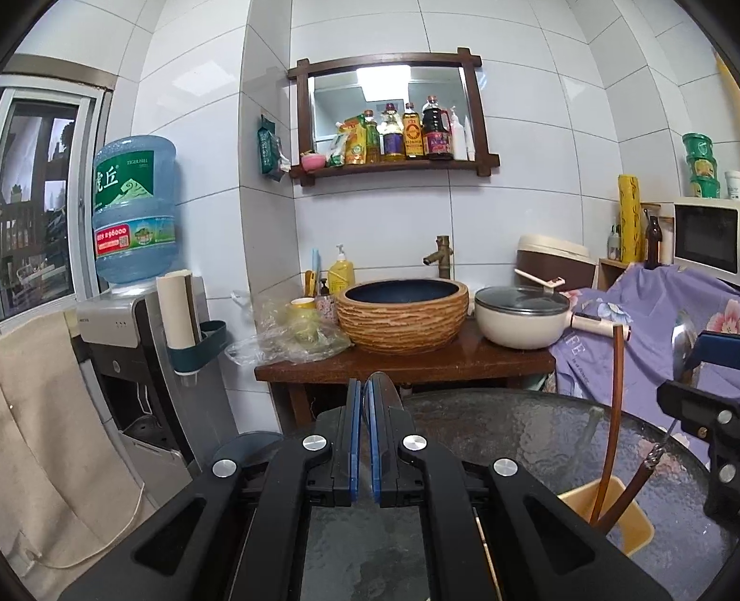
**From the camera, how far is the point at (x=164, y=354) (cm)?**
56.3 centimeters.

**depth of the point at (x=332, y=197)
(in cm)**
105.9 centimeters.

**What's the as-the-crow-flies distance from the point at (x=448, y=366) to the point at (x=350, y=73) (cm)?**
114.9 centimeters.

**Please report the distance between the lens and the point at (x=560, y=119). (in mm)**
863 millimeters.

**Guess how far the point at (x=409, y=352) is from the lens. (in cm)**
72.9 centimeters.

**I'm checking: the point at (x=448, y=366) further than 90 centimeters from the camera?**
No.

